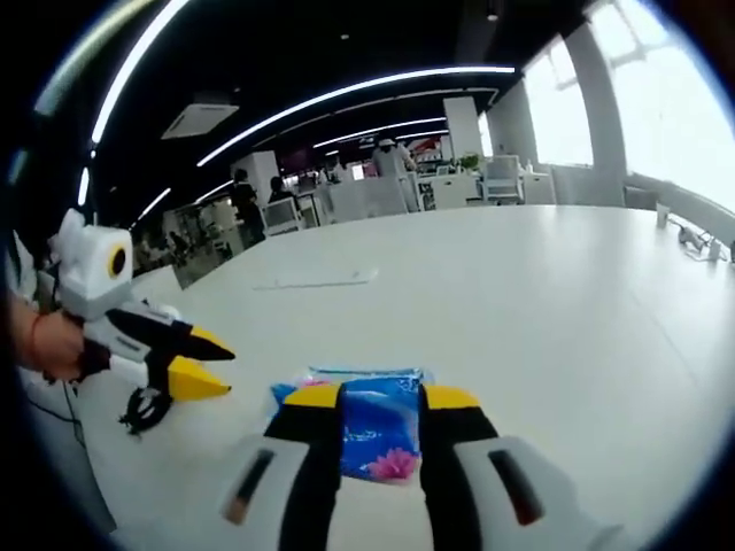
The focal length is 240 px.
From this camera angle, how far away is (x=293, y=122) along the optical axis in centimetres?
426.3

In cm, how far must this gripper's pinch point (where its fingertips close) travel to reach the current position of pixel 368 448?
7.9

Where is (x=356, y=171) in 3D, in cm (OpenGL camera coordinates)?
(-29.6, 152.4, -316.4)

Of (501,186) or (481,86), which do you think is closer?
(501,186)

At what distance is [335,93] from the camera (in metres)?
3.069

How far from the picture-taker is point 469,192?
2728 mm

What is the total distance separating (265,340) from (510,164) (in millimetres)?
2933

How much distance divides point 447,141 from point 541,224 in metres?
5.299

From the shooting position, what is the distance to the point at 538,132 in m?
2.716

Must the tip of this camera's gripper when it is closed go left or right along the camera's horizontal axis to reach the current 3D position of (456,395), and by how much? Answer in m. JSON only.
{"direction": "right", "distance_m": 0.020}

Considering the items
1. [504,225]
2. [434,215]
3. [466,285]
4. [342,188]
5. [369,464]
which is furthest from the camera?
[342,188]

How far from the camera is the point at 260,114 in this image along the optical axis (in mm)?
3235

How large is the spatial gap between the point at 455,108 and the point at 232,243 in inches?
210.18

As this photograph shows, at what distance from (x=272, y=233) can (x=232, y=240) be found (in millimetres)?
1840

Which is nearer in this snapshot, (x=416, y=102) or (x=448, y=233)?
(x=448, y=233)

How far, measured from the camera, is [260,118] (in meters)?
3.336

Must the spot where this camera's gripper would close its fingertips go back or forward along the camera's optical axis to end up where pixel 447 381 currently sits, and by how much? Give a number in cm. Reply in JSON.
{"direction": "forward", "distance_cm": 8.0}

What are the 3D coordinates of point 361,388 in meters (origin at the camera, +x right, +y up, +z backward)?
(-0.015, -0.103, -0.211)

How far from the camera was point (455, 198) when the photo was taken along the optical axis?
2.764 meters

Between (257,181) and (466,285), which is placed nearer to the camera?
(466,285)

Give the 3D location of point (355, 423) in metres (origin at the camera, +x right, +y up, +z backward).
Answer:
(-0.018, -0.117, -0.171)

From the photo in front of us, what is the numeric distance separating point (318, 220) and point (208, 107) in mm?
2557

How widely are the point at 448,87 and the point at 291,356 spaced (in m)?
5.301

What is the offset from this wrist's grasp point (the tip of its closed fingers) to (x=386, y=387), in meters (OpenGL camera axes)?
(-0.003, -0.043, -0.077)

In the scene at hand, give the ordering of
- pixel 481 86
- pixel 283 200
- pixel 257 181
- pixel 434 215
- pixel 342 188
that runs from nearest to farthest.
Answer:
1. pixel 434 215
2. pixel 342 188
3. pixel 283 200
4. pixel 481 86
5. pixel 257 181

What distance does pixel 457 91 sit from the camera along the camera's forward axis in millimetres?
3590

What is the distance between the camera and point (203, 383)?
0.402ft
